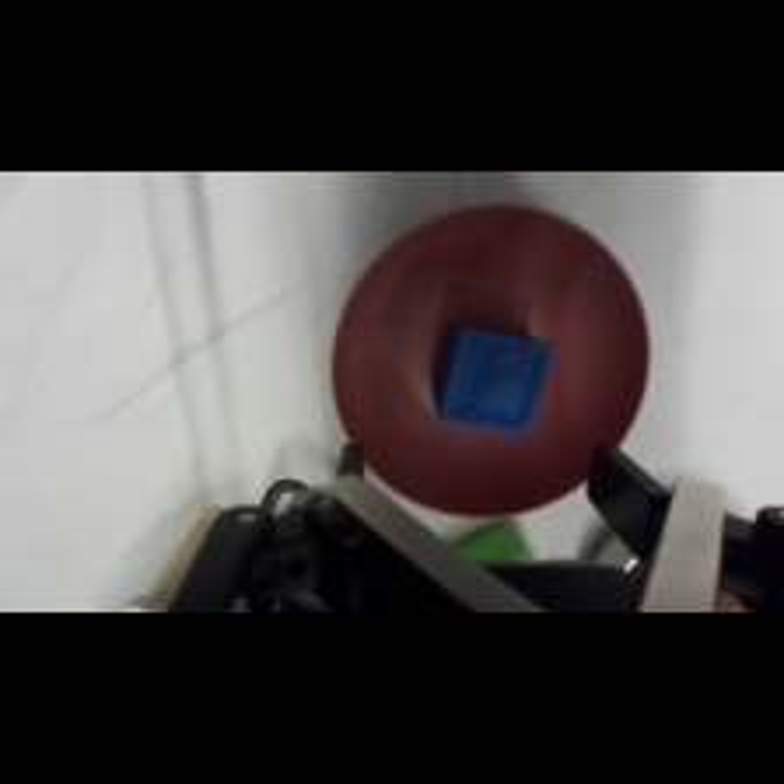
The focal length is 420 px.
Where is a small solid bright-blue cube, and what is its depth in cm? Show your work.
Position in the image: (491, 379)
Opposite edges: (447, 372), (544, 390)
Span in pixels = √((544 − 447)² + (390 − 372)²) = 99 px
True span ≈ 5.9 cm
Distance from the camera = focal length × true span / span in pixels = 420 × 5.9 / 99 = 25.0 cm
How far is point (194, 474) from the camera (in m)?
0.313
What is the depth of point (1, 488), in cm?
31.6
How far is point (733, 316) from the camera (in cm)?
28.6
